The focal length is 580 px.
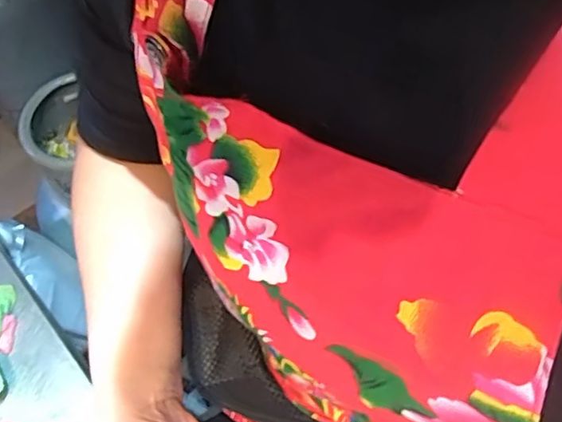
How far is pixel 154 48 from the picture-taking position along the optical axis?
23.2 centimetres

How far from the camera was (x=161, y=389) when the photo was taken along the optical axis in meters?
0.345

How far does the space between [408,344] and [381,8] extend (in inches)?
4.87

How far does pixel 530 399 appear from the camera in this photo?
8.04 inches

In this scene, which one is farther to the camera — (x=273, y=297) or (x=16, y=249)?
(x=16, y=249)

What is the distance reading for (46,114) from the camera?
0.935 metres

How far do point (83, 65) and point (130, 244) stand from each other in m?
0.128

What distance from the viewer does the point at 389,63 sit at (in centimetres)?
18.7

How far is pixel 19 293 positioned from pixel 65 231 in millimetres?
416

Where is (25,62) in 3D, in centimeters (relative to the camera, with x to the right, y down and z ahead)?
(-65.3, -37.6, 147.5)

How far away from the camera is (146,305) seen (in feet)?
1.220

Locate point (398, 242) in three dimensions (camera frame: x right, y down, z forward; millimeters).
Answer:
(42, 11, 208)

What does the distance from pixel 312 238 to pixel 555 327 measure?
3.54 inches

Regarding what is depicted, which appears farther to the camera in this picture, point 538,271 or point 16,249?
point 16,249

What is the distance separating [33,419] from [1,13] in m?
1.175

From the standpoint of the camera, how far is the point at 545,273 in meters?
0.184

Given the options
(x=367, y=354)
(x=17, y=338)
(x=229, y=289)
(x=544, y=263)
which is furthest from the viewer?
(x=17, y=338)

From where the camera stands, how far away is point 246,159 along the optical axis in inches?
8.80

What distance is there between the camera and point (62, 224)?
1.011 m

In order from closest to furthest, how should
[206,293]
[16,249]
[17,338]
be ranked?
[206,293]
[17,338]
[16,249]

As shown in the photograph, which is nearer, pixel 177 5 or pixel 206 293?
pixel 177 5

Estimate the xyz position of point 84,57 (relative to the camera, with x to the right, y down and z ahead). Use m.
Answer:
(-0.114, -0.088, 0.335)

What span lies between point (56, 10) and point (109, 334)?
138.4 centimetres
